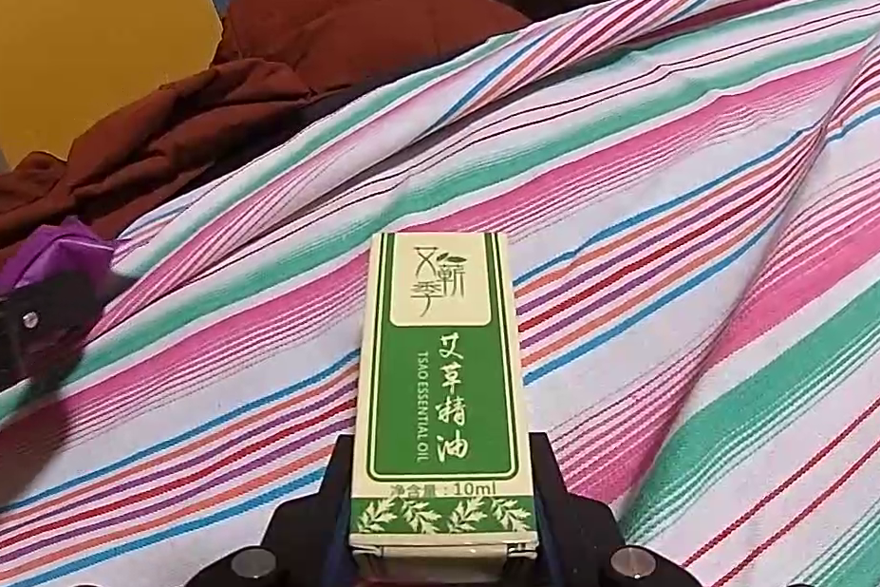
Operator: How wide does the small green box measure?
Robot: Roughly 0.029 m.
Operator: Ranking the striped cloth and the small green box by distance from the camera, which comes out farther?
Robot: The striped cloth, by depth.
